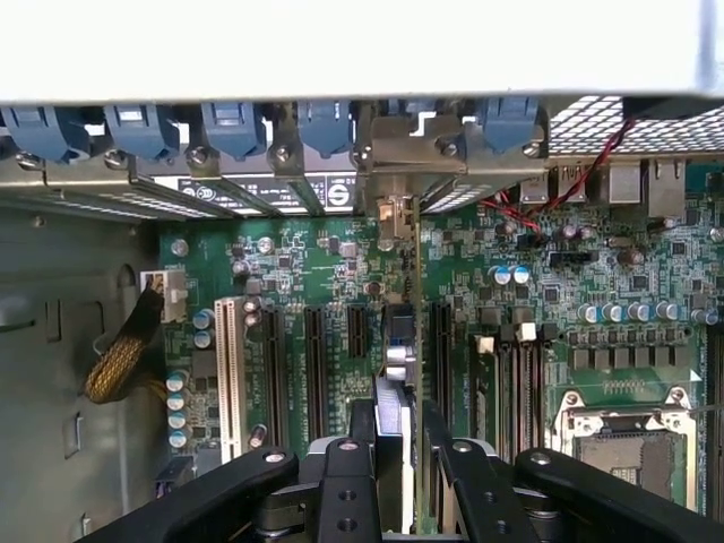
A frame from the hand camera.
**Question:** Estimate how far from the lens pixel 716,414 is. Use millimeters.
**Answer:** 227mm

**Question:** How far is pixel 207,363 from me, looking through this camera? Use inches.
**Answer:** 8.4in

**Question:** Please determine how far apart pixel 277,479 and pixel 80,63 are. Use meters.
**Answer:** 0.083m

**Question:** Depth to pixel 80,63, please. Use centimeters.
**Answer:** 6.4cm

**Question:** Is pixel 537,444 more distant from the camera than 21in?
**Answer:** No

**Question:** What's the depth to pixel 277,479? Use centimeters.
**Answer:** 9.5cm

